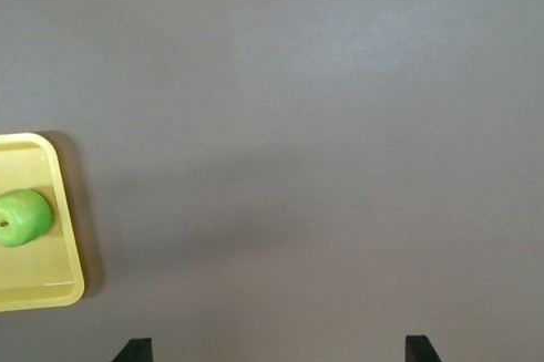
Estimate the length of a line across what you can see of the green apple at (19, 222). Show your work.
True size ≈ 7.4 cm
Edge pixels: (5, 193), (29, 241)
Size in pixels = √((29 − 5)² + (241 − 193)²) = 54 px
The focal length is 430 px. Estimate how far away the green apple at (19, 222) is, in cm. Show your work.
Distance = focal length × true size / size in pixels = 430 × 7.4 / 54 = 58.9 cm
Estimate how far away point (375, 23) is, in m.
0.589
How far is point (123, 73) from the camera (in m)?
0.601
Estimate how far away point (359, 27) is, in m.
0.589
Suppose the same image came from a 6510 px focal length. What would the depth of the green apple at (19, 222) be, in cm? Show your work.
Distance = focal length × true size / size in pixels = 6510 × 7.4 / 54 = 892.1 cm
